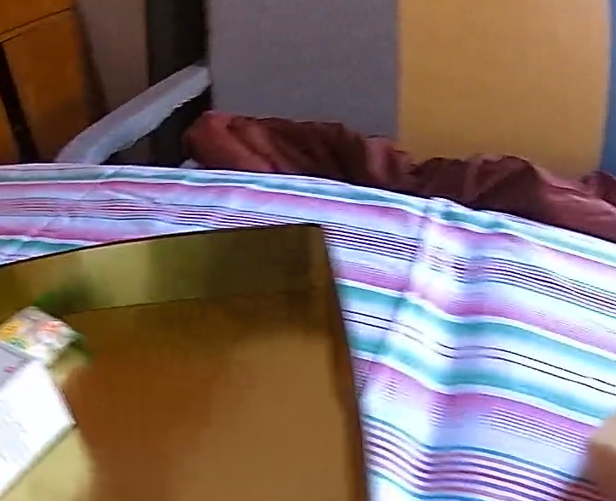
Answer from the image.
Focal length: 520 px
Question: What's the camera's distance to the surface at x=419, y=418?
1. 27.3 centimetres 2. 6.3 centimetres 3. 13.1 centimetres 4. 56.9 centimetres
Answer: 1

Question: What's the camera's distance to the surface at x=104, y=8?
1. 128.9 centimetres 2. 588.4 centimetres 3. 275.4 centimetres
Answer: 1

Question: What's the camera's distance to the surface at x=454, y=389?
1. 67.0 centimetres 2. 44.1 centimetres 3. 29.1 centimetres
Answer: 3

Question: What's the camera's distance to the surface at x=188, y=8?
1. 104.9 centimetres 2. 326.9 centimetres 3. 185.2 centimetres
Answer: 1

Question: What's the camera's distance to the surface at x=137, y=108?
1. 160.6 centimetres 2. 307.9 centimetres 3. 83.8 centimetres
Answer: 3

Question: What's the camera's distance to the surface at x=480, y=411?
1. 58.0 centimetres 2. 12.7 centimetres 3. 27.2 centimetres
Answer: 3

